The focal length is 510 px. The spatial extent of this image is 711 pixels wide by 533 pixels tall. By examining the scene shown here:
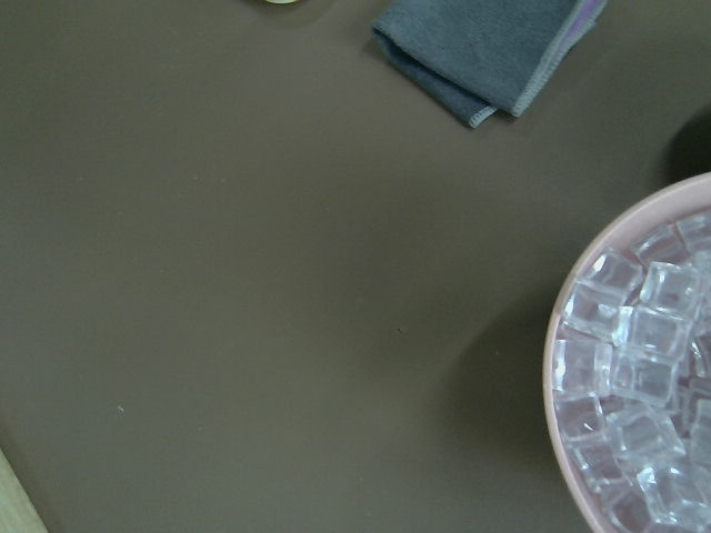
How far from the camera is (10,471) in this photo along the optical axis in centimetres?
36.5

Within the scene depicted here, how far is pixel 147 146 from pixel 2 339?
0.617ft

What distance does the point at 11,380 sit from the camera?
388mm

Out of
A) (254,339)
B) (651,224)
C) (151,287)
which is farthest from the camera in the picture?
(151,287)

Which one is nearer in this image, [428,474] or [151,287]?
[428,474]

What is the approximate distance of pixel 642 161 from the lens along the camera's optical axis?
333 millimetres

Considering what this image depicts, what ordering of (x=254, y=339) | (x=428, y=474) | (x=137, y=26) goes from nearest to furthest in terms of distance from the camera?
1. (x=428, y=474)
2. (x=254, y=339)
3. (x=137, y=26)

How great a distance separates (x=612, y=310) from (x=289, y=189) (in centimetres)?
23.4

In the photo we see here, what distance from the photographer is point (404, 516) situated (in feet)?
1.012

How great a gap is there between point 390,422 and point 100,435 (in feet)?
0.677

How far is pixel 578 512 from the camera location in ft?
0.955

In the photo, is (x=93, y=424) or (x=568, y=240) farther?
(x=93, y=424)

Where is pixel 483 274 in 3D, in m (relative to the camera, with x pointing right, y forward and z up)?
(0.083, 0.336, -0.007)

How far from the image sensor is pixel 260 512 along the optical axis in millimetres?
326

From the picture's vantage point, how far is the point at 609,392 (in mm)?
239

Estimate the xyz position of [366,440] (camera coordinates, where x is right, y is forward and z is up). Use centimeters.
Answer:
(0.6, 32.4, -11.1)

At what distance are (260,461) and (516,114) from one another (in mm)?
289

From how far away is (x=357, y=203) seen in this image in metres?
0.367

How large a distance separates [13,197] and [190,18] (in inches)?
8.42

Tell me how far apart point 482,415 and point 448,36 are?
0.267 metres

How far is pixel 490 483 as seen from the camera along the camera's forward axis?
0.304 metres

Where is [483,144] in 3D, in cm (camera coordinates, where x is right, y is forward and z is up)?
(8.9, 35.9, 8.4)

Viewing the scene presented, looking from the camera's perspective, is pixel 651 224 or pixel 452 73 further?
pixel 452 73
